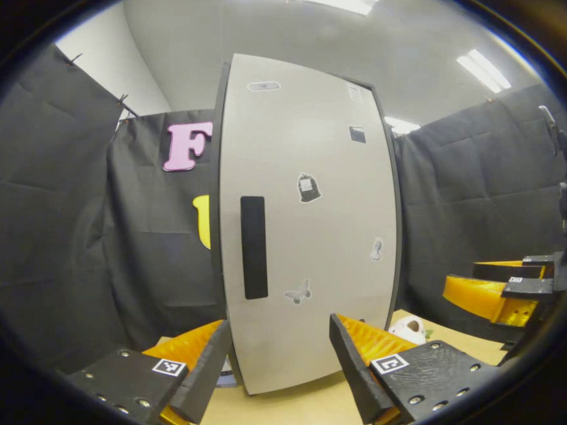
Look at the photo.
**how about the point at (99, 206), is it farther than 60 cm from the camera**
Yep

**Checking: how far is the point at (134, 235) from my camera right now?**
Around 94.0 cm

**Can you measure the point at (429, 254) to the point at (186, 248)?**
Around 135.8 cm

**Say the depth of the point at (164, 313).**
Around 90.0 cm

